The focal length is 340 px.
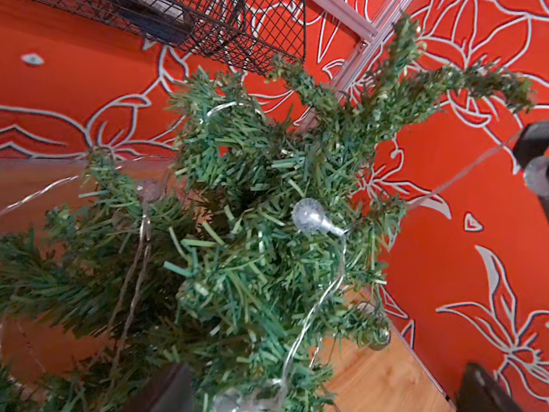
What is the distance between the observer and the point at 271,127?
0.704 feet

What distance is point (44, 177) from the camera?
0.525 metres

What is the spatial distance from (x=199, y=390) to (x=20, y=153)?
1.665ft

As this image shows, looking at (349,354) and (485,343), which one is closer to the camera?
(349,354)

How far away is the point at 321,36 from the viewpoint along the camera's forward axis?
68.7 centimetres

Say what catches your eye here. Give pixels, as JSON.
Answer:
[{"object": "string lights", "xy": [309, 215]}]

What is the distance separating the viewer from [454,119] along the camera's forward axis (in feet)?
2.206

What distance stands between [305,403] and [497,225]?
2.040 ft

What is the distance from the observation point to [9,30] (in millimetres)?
423

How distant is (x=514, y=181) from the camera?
1.999 feet

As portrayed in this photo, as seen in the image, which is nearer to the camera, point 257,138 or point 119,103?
point 257,138

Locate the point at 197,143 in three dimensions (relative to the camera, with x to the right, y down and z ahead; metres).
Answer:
(-0.039, -0.032, 0.193)

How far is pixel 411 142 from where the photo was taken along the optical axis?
738mm

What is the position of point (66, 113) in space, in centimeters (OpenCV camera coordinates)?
(-28.6, -12.5, 53.1)

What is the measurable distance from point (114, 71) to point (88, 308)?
38.2 cm

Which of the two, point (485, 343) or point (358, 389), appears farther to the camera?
point (485, 343)

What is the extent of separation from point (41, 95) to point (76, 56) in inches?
2.66

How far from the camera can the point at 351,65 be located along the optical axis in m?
0.795
